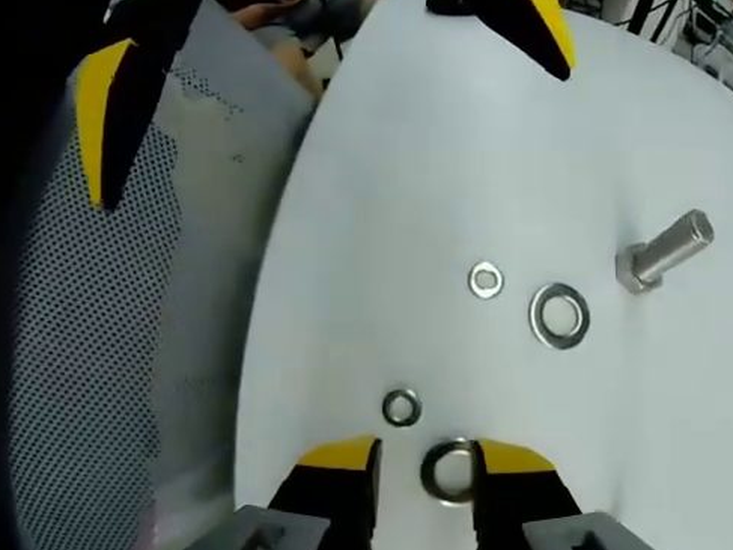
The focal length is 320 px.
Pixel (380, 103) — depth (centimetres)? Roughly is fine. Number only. 22
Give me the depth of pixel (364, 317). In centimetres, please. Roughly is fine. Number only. 16
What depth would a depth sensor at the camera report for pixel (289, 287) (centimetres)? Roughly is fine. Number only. 18
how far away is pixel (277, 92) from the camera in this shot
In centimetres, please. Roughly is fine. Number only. 20
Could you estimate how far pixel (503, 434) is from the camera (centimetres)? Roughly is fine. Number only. 13
